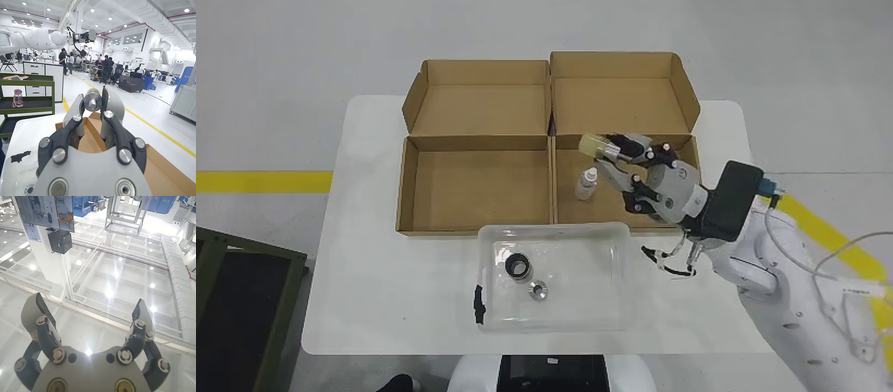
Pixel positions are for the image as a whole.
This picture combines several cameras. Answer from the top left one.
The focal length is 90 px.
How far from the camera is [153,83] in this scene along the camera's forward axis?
162.56 inches

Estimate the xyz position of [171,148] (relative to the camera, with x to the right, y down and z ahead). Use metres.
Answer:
(1.055, 0.731, 1.216)

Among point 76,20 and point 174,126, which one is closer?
point 174,126

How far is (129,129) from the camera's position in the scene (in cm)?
146.5

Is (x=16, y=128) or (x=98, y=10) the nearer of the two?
(x=16, y=128)

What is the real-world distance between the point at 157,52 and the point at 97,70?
11.335 feet

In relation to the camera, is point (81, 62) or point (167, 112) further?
point (81, 62)

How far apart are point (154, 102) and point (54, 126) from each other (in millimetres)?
2959

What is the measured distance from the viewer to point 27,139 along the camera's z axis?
0.476 meters

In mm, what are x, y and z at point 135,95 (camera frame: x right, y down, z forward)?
(1347, -94, 3174)

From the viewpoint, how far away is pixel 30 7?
3967mm

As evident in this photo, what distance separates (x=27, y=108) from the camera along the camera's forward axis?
101.2cm

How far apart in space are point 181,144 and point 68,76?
4507 millimetres

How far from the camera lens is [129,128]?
1.501 metres

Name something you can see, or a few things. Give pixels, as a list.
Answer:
- metal cylinder (91, 98)

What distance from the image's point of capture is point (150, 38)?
4448 mm

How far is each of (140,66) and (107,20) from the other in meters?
3.374

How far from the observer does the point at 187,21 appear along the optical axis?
9.418 ft
